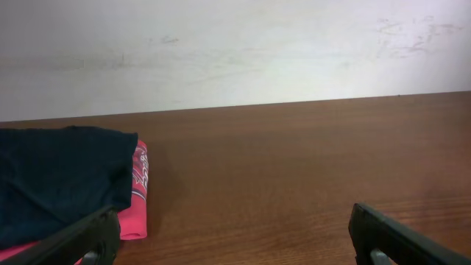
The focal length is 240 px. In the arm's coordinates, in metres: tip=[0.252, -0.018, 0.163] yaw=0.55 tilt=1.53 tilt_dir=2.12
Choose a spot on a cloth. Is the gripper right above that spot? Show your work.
Cloth: at (133, 216)
Going straight down, the gripper lands: below the picture
Error right in the picture ≈ -0.116 m
Error up in the picture ≈ 0.123 m
Picture right, in the arm's axes = (cos(yaw), sin(yaw)) = (cos(0.55), sin(0.55)) = (0.853, 0.523)
Picture up, in the arm's axes = (-sin(yaw), cos(yaw)) = (-0.523, 0.853)
Move = error right * picture right + error up * picture up = -0.116 * (0.853, 0.523) + 0.123 * (-0.523, 0.853) = (-0.163, 0.044) m
Target = tip + move = (0.252, -0.018) + (-0.163, 0.044) = (0.089, 0.026) m
Length of the move = sqrt((-0.163)^2 + 0.044^2) = 0.169 m
Lined up (within 0.02 m)? 0.169 >= 0.02, so no
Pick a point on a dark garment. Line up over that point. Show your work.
Dark garment: at (66, 165)
Going straight down, the gripper lands: below the picture
Error right in the picture ≈ -0.196 m
Error up in the picture ≈ 0.154 m
Picture right, in the arm's axes = (cos(yaw), sin(yaw)) = (cos(0.55), sin(0.55)) = (0.853, 0.523)
Picture up, in the arm's axes = (-sin(yaw), cos(yaw)) = (-0.523, 0.853)
Move = error right * picture right + error up * picture up = -0.196 * (0.853, 0.523) + 0.154 * (-0.523, 0.853) = (-0.248, 0.029) m
Target = tip + move = (0.252, -0.018) + (-0.248, 0.029) = (0.004, 0.011) m
Length of the move = sqrt((-0.248)^2 + 0.029^2) = 0.250 m
Lined up before the move (within 0.02 m)? 0.250 >= 0.02, so no
